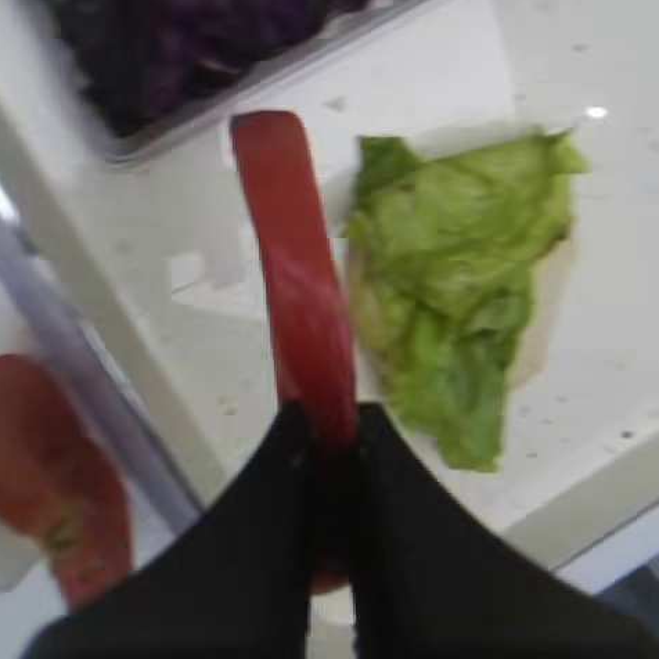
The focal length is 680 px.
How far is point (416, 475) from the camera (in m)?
0.090
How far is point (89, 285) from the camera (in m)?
0.225
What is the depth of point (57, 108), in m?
0.207
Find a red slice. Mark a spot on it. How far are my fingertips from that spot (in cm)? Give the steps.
Where the fingertips would meet: pixel (334, 450), depth ≈ 12.1 cm
Red slice: pixel (306, 305), depth ≈ 10.3 cm
Forward = object depth − fingertip depth = 10.3 − 12.1 = -1.8 cm
Right of the fingertips ≈ -0.4 cm
Down from the fingertips ≈ -2.6 cm
Total distance = √(forward² + right² + down²) = √((-1.8)² + (-0.4)² + (-2.6)²) = 3.2 cm
